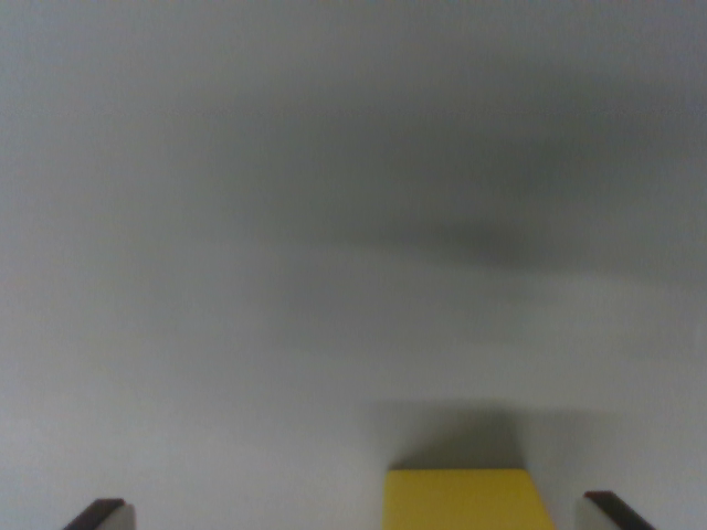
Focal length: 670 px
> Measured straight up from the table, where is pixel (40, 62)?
0 mm.
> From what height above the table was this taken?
199 mm.
